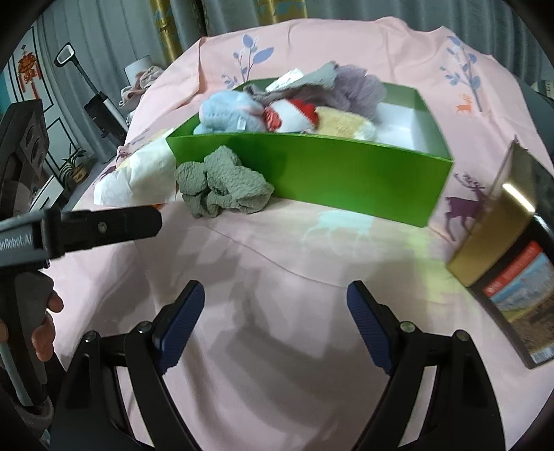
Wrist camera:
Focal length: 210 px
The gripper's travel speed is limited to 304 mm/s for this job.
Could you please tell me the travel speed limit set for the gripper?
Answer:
The gripper's travel speed limit is 304 mm/s.
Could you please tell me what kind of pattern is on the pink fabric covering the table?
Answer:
It has printed blue leafy sprigs and a deer-like figure on a pale pink background.
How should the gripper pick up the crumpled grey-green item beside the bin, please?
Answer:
Pinch a raised fold gently.
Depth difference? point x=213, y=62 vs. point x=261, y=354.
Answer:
Approx. 0.343 m
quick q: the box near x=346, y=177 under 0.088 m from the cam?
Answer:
No
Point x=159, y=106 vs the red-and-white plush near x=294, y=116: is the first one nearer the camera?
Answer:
No
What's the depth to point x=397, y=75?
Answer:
Approx. 0.339 m
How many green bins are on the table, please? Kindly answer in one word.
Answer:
One
